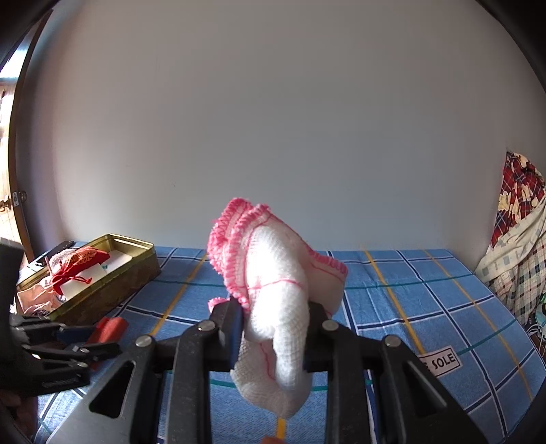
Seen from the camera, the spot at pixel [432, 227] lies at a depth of 14.2 inches.
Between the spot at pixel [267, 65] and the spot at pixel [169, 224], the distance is 14.7 inches.
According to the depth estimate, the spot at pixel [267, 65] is 11.1 inches from the camera.
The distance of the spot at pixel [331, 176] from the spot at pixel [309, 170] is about 1.6 inches.
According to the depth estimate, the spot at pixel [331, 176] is 13.8 inches from the camera.
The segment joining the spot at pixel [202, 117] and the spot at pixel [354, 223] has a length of 13.7 inches.
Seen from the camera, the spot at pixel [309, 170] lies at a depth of 13.8 inches.
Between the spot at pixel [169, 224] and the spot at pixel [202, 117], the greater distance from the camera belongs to the spot at pixel [169, 224].
